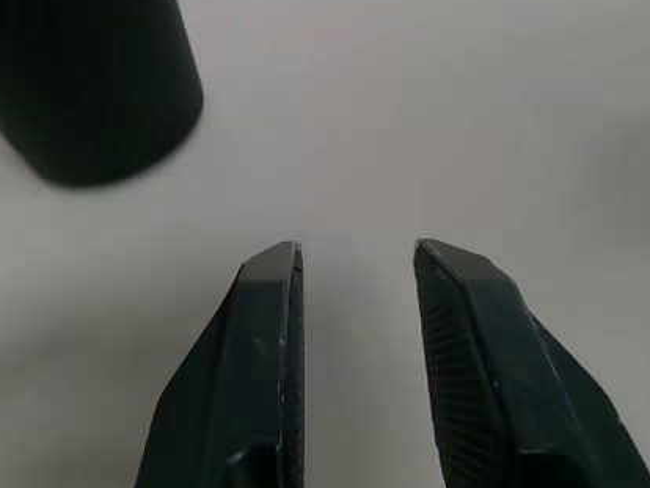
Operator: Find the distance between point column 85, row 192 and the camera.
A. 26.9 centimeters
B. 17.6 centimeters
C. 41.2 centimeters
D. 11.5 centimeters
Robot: B.
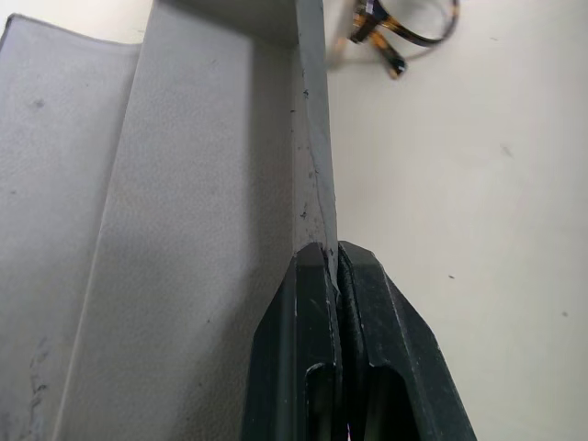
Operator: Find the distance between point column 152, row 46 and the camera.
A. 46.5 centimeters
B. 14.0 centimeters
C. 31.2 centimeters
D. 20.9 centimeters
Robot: B.
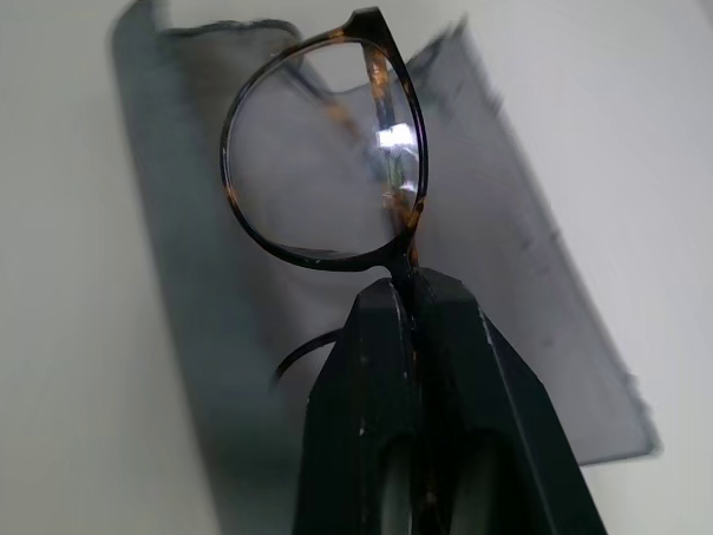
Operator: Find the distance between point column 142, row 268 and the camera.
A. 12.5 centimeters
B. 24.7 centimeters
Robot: A.
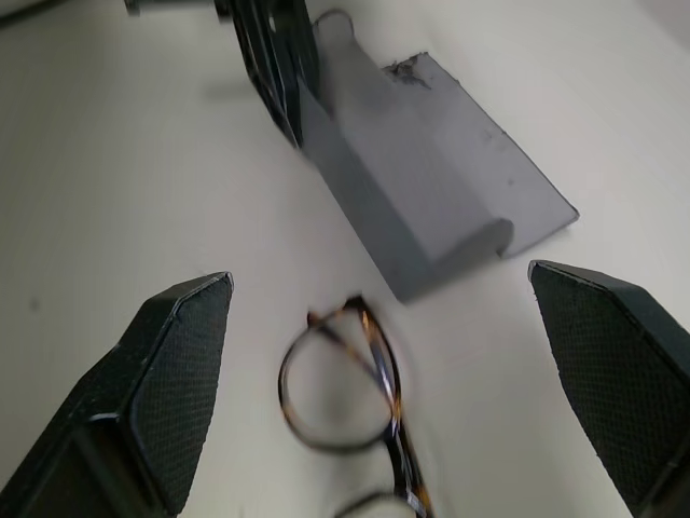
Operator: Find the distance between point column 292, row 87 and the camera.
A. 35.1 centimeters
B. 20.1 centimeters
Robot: B.
